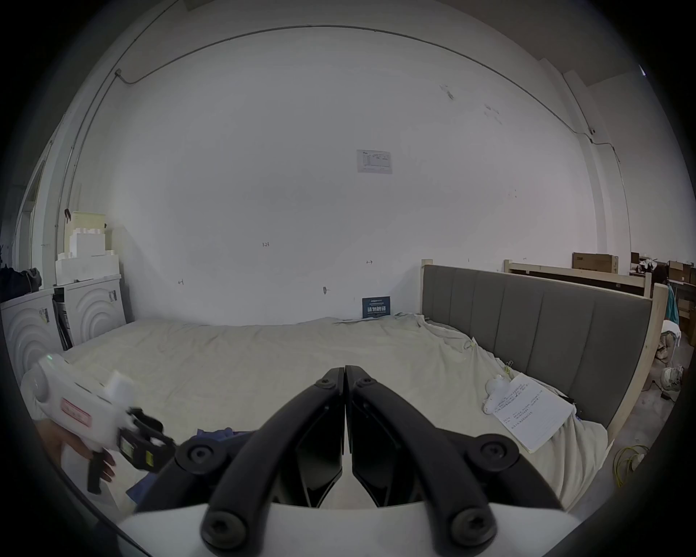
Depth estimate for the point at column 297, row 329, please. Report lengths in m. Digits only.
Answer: 1.04
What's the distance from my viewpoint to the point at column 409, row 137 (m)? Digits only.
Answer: 1.18
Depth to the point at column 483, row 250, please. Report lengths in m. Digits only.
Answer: 1.35
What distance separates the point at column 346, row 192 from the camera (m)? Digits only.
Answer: 1.17
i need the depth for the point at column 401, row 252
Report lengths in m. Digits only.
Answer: 1.26
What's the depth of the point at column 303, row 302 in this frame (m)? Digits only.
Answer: 1.21
